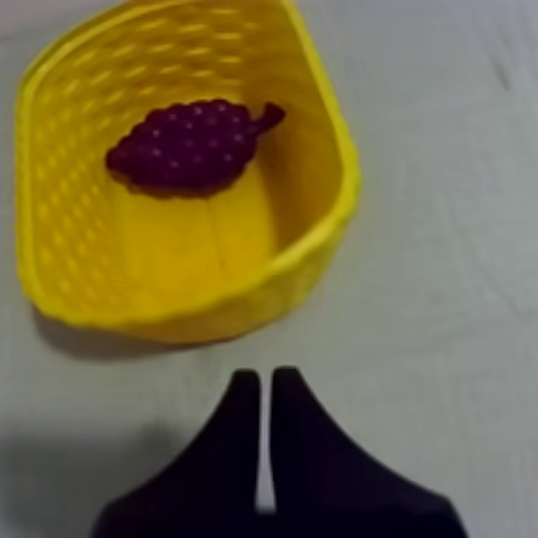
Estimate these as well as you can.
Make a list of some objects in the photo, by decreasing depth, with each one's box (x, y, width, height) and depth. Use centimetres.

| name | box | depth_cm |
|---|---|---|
| purple toy grapes | [106, 99, 179, 94] | 37.8 |
| yellow plastic basket | [16, 0, 343, 343] | 37.5 |

